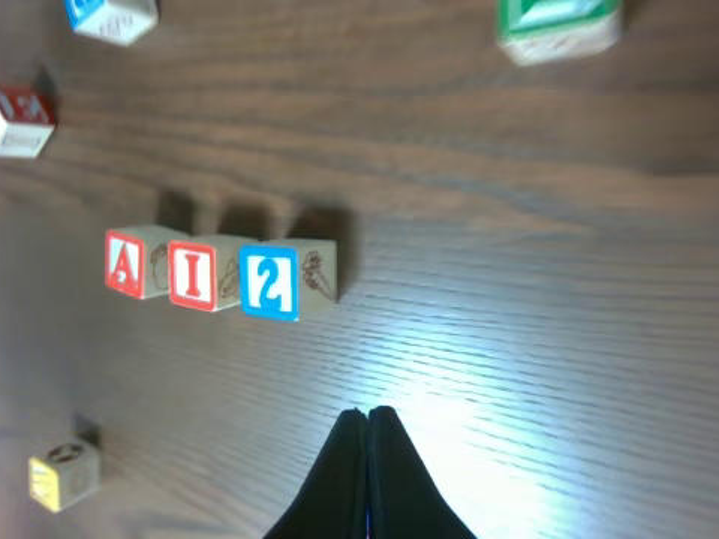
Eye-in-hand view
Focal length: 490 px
Estimate the camera's range to pixel 32,258.
Answer: Approx. 33.7 centimetres.
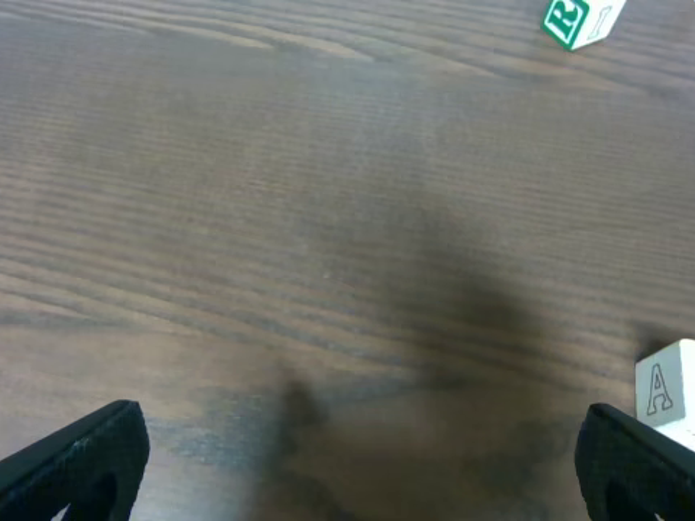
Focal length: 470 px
Estimate the camera's range to pixel 584,219.
Answer: Approx. 22.1 centimetres.
